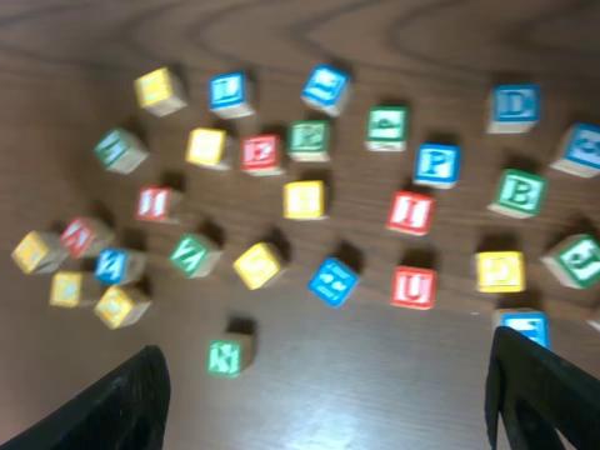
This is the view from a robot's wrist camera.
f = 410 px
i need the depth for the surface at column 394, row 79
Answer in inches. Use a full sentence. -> The surface at column 394, row 79 lies at roughly 14.3 inches from the camera.
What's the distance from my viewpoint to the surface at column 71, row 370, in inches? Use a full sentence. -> The distance between the lens and the surface at column 71, row 370 is 16.9 inches.
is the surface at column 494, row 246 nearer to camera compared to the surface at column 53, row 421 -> no
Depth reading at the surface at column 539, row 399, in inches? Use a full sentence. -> The depth of the surface at column 539, row 399 is 2.8 inches.
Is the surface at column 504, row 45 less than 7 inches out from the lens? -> no
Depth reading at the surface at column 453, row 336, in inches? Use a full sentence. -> In this image, the depth of the surface at column 453, row 336 is roughly 13.2 inches.
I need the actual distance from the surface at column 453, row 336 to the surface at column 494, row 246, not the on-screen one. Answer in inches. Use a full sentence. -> The vector from the surface at column 453, row 336 to the surface at column 494, row 246 has a length of 3.3 inches.
